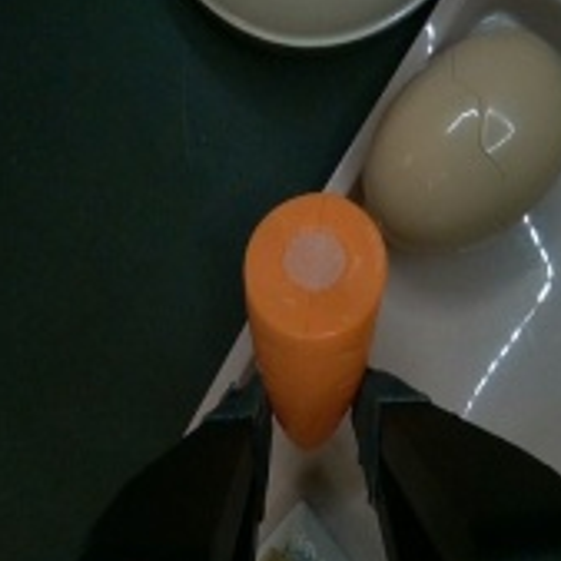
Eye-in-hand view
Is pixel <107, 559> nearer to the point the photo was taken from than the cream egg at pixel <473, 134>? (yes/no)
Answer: yes
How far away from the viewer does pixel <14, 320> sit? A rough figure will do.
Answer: 17 cm
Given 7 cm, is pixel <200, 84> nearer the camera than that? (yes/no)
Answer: no
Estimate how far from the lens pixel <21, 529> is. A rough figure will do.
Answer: 17 cm
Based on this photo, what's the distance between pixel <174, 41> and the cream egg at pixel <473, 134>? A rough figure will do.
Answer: 9 cm
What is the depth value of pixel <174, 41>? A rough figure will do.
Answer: 17 cm
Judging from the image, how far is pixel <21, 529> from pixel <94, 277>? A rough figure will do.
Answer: 7 cm
